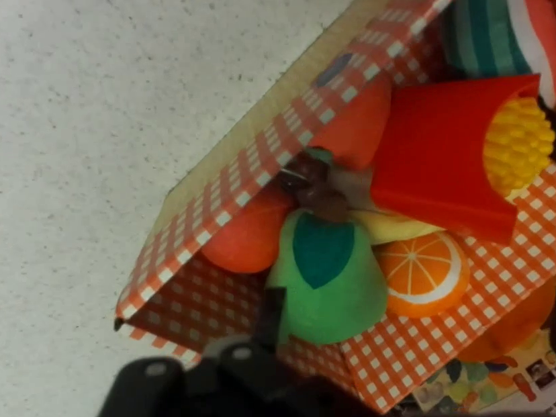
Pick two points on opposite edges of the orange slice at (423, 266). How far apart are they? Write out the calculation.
Physical span ≈ 4.6 cm
Opposite edges: (417, 237), (434, 315)
Apparent span = sqrt((434 - 417)^2 + (315 - 237)^2) = 80 px
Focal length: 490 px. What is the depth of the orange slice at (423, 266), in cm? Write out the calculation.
Depth = focal length * physical span / apparent span = 490 * 4.6 / 80 = 28.2 cm
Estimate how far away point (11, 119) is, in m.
0.229
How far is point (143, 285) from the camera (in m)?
0.189
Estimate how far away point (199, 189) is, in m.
0.224
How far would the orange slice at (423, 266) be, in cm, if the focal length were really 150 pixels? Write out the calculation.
Depth = focal length * physical span / apparent span = 150 * 4.6 / 80 = 8.6 cm
